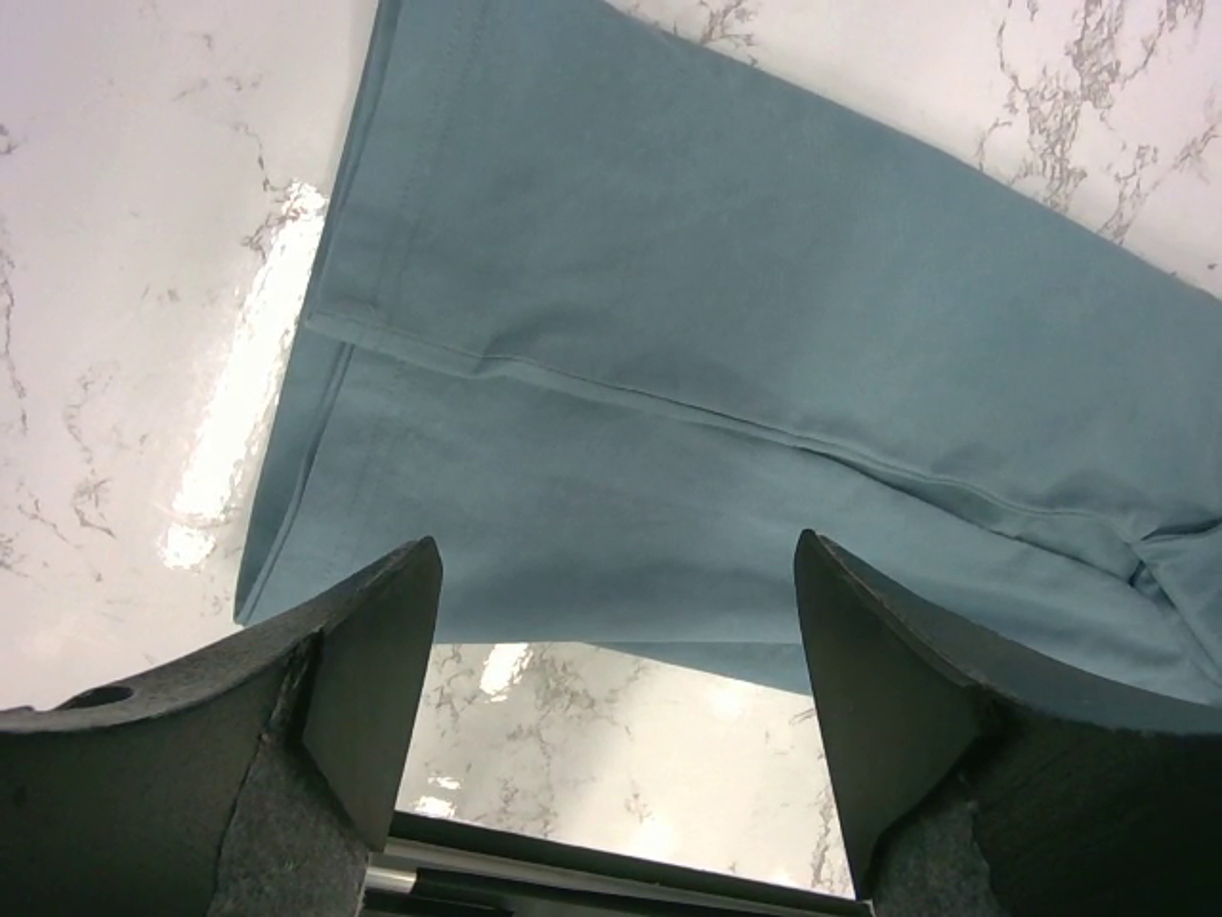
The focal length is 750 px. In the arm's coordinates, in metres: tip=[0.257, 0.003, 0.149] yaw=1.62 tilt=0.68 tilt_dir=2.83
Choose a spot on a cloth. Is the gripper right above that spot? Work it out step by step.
Cloth: pixel (655, 316)
Where the gripper would land: (518, 421)
Error right in the image ≈ 0.054 m
Error up in the image ≈ 0.037 m
Image right, in the arm's axes = (cos(yaw), sin(yaw)) = (cos(1.62), sin(1.62)) = (-0.049, 0.999)
Image up, in the arm's axes = (-sin(yaw), cos(yaw)) = (-0.999, -0.049)
Move = error right · image right + error up · image up = 0.054 · (-0.049, 0.999) + 0.037 · (-0.999, -0.049) = (-0.040, 0.052) m
Goal = tip + move = (0.257, 0.003) + (-0.040, 0.052) = (0.217, 0.055) m
Distance to move = √((-0.040)² + 0.052²) = 0.066 m
Lined up (within 0.02 m)? 0.066 ≥ 0.02, so no
